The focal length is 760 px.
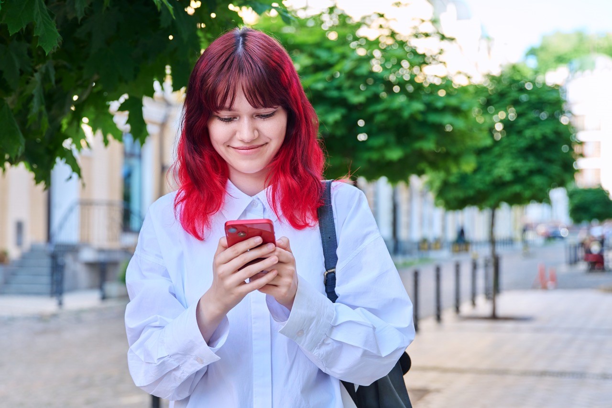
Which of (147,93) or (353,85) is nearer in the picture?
(147,93)

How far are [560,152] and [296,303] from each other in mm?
12615

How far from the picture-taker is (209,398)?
1882 mm

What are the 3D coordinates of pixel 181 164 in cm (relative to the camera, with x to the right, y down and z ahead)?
(-33, -11, 203)

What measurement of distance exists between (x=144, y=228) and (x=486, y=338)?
9.97m

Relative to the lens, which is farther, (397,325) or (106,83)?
(106,83)

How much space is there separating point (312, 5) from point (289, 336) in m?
7.69

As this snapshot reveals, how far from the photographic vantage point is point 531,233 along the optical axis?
7575 cm

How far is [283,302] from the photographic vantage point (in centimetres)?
171

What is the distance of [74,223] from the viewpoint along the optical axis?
1914cm

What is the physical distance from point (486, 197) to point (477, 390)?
22.7ft

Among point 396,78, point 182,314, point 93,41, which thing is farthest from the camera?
point 396,78

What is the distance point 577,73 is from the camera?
193 ft

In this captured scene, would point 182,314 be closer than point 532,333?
Yes

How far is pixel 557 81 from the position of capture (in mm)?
14398

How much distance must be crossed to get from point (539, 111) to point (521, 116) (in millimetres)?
338

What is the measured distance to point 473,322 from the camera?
523 inches

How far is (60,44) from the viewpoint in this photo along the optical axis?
2.20 m

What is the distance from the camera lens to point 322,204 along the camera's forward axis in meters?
1.92

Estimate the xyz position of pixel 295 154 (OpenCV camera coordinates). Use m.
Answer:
(-0.03, -0.13, 1.95)

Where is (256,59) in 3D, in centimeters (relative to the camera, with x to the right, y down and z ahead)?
(-12, -35, 183)

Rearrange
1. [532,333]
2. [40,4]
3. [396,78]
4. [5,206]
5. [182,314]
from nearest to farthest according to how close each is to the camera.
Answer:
[182,314] < [40,4] < [396,78] < [532,333] < [5,206]

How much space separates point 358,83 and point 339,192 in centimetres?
586
